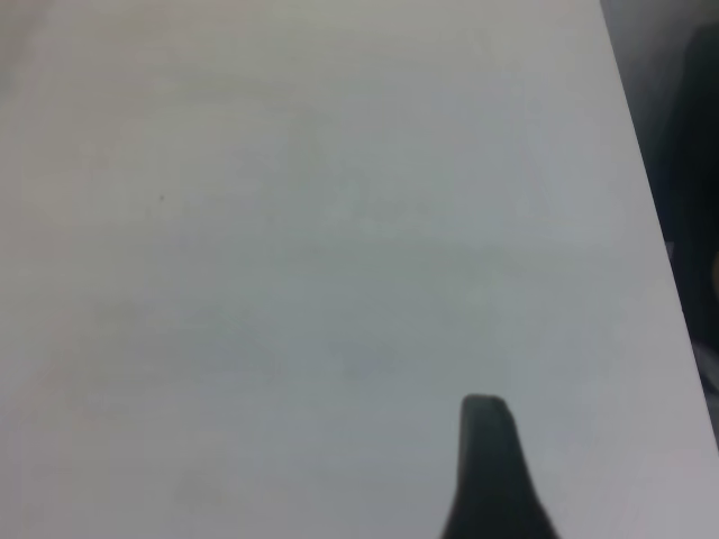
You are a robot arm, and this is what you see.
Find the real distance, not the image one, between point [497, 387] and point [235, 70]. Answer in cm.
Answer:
35.4 centimetres
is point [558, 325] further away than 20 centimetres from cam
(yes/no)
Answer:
yes
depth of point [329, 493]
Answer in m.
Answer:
0.426 metres
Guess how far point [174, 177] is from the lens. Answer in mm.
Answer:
540 millimetres
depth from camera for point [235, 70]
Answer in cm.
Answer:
60.2 centimetres
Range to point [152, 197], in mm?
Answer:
530 millimetres
